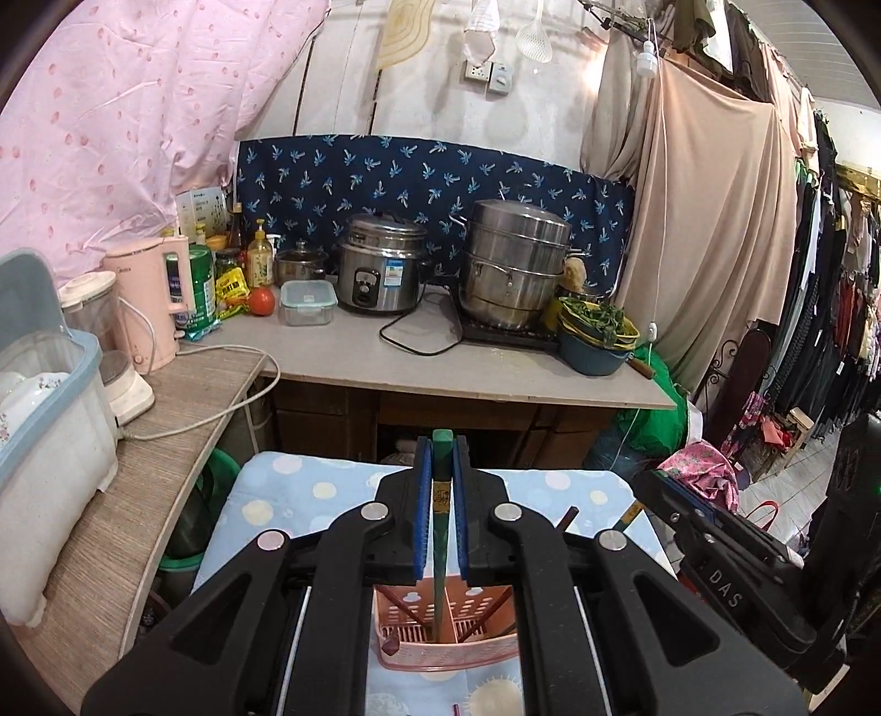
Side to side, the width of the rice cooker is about 9 inches.
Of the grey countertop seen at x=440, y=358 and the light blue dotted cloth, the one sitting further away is the grey countertop.
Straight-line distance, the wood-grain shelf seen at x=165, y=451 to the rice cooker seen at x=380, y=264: 26 inches.
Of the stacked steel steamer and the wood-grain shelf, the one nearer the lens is the wood-grain shelf.
